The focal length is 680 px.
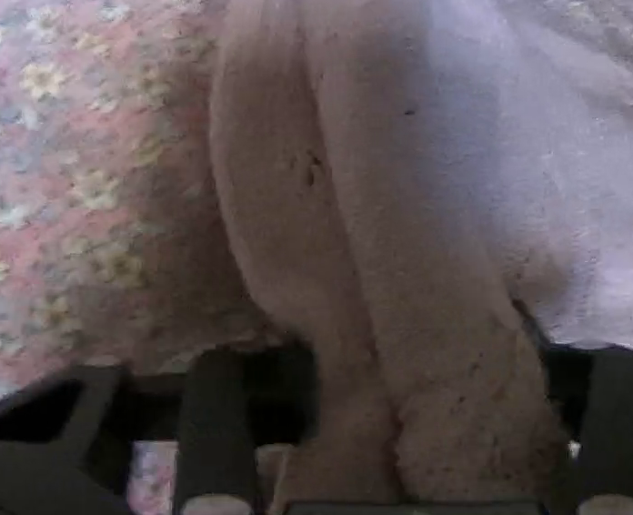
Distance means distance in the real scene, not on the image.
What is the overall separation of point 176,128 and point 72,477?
11.5 cm

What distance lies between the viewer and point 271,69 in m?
0.166

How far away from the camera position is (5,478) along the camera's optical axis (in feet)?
0.221

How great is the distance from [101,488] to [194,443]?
0.049ft

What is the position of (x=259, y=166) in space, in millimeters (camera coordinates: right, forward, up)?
(-13, 158, 21)

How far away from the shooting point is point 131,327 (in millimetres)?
143

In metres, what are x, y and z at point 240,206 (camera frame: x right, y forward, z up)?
(-0.018, 0.155, 0.012)

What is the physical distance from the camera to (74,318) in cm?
13.7

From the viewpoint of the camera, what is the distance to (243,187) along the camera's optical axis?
156 millimetres

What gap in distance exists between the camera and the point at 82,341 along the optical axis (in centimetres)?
13.6

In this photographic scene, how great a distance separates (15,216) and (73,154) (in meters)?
0.022

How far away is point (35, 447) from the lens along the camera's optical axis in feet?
0.243

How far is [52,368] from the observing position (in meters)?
0.130

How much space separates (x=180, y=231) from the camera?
0.521 ft

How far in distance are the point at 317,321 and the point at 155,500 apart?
0.051 m

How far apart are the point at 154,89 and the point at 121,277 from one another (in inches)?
2.10

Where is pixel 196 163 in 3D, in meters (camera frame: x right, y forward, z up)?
(-0.030, 0.168, 0.023)
